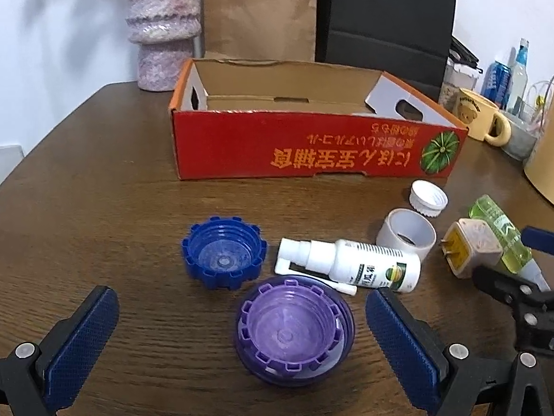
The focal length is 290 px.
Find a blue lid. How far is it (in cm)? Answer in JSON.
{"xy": [224, 253], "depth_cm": 18.8}
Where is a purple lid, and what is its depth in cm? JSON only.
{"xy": [293, 336], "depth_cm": 13.7}
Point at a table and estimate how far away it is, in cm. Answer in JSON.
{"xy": [158, 414], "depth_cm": 11.5}
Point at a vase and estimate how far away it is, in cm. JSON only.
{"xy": [163, 24], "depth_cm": 39.0}
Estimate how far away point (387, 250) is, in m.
0.171
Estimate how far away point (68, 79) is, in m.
0.551
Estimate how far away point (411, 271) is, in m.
0.160
